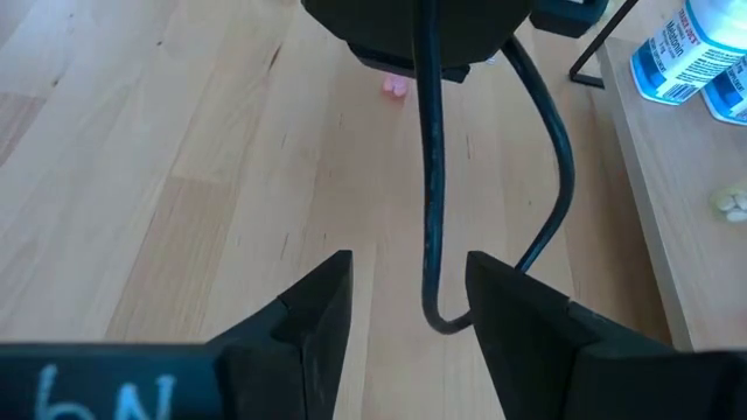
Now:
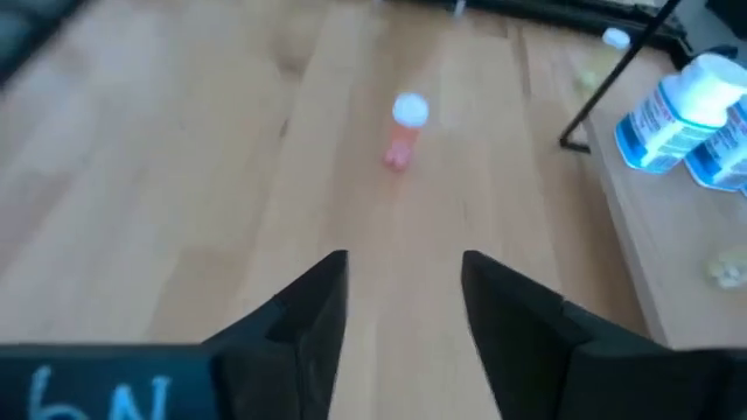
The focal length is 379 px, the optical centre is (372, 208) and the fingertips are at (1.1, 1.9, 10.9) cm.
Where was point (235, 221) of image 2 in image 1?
[222, 154]
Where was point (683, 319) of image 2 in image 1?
[690, 262]
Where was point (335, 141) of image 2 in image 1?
[330, 70]
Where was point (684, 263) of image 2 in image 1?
[694, 201]
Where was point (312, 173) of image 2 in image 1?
[305, 103]
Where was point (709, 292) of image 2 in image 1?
[716, 227]
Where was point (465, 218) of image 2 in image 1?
[468, 160]
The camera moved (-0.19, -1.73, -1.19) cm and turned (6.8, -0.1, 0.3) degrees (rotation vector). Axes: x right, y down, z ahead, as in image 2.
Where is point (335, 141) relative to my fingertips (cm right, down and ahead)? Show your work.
Match in image 1: (330, 70)
Lens distortion: small
With the camera's turn undone = (330, 70) rotated by (-6.8, 0.1, -0.3) degrees = (332, 119)
Disparity in y = 119 − 141 = -22 px
Pixels from centre = 119 − 208 = -89 px
Depth = (focal length × move down − pixels from centre × move ahead) ÷ disparity = (379 × (-1.73) − (-89) × (-1.19)) ÷ (-22) = (-655.67 − 105.91) ÷ (-22) = -761.58 ÷ (-22) = 34.6 cm
Right of the camera = (x − centre x) × depth ÷ focal length = (335 − 372) × 34.6 ÷ 379 = -3.4 cm
Down from the camera = (y − centre y) × depth ÷ focal length = (141 − 208) × 34.6 ÷ 379 = -6.1 cm
Offset = (right, down, depth) − fingertips = (-3.4, -6.1, 34.6) − (1.1, 1.9, 10.9) = (-4.5, -8.0, 23.7) cm
Between the fingers? no
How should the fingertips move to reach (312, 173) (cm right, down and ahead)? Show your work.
Match in image 1: (305, 103)
Lens distortion: small
With the camera's turn undone = (305, 103) rotated by (-6.8, 0.1, -0.3) degrees = (307, 150)
Disparity in y = 150 − 173 = -23 px
Pixels from centre = 150 − 208 = -58 px
Depth = (focal length × move down − pixels from centre × move ahead) ÷ disparity = (379 × (-1.73) − (-58) × (-1.19)) ÷ (-23) = (-655.67 − 69.02) ÷ (-23) = -724.69 ÷ (-23) = 31.5 cm
Right of the camera = (x − centre x) × depth ÷ focal length = (312 − 372) × 31.5 ÷ 379 = -5.0 cm
Down from the camera = (y − centre y) × depth ÷ focal length = (173 − 208) × 31.5 ÷ 379 = -2.9 cm
Offset = (right, down, depth) − fingertips = (-5.0, -2.9, 31.5) − (1.1, 1.9, 10.9) = (-6.1, -4.8, 20.6) cm
Between the fingers? no
